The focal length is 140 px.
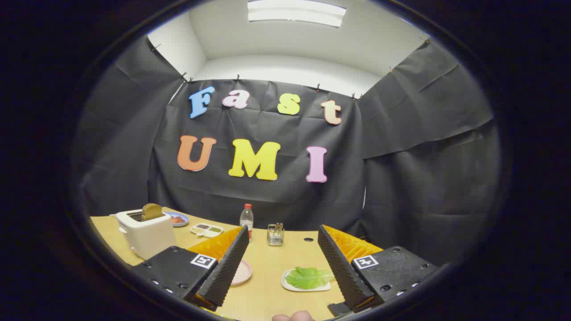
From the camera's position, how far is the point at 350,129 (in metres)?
1.121

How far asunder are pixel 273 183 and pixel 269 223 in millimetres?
343

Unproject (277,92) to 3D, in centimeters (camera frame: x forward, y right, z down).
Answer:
(111.2, -10.5, -69.7)

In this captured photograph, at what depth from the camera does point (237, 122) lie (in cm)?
102.3

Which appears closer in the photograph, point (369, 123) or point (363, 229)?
point (363, 229)

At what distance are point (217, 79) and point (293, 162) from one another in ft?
3.878

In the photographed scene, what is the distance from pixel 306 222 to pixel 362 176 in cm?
59.4

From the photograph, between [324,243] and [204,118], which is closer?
[324,243]

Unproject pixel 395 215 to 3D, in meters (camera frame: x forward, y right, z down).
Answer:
(0.652, 0.655, 0.375)

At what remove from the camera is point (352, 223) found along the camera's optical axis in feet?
3.150

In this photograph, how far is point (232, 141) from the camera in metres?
0.995

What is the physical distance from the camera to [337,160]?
1.075m

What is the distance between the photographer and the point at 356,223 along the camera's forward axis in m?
0.956

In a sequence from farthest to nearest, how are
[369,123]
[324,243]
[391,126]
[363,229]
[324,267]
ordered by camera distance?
[369,123]
[363,229]
[391,126]
[324,267]
[324,243]

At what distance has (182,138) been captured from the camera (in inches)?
35.31

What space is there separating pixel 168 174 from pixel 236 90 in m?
0.986

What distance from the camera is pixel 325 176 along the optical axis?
1052 mm

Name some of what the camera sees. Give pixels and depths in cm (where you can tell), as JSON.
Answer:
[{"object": "toaster", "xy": [146, 234]}, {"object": "pink plate", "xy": [243, 272]}, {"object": "small white tray", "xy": [294, 286]}, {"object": "worktop", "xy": [272, 267], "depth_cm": 35.8}, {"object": "bread slice", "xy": [152, 211]}]
